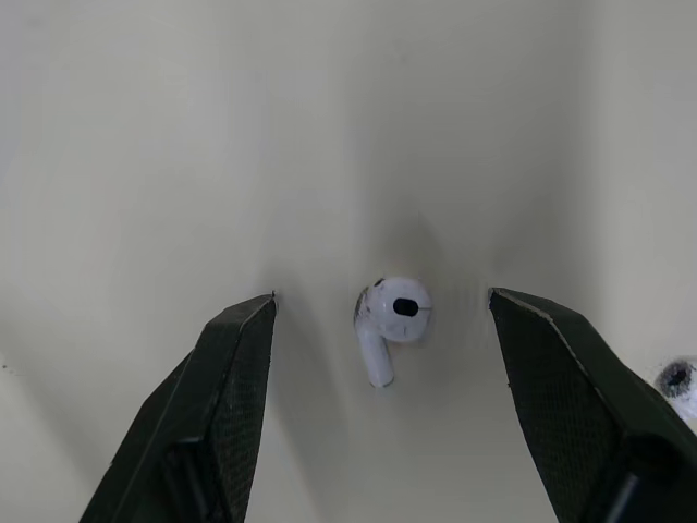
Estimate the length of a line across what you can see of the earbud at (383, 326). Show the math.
True size ≈ 2.3 cm
Opposite edges: (362, 357), (415, 280)
Apparent size = √((415 − 362)² + (357 − 280)²) = 93 px
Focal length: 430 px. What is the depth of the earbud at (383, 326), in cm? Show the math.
Depth = focal length × true size ÷ apparent size = 430 × 2.3 ÷ 93 = 10.6 cm
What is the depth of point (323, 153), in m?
0.091
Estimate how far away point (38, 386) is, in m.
0.109
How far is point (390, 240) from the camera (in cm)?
9.8
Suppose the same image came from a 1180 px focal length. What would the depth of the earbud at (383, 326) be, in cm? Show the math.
Depth = focal length × true size ÷ apparent size = 1180 × 2.3 ÷ 93 = 29.2 cm
